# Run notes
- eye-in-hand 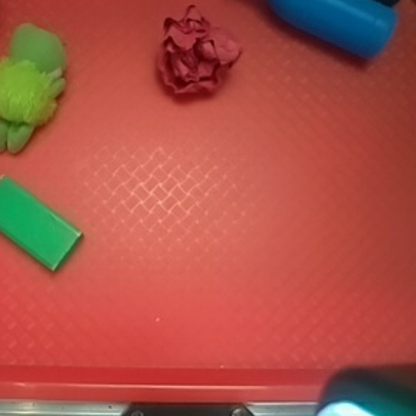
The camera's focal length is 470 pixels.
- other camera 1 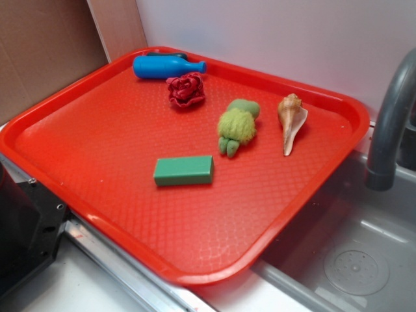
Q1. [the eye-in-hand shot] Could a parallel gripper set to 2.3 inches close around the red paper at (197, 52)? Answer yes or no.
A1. Yes.

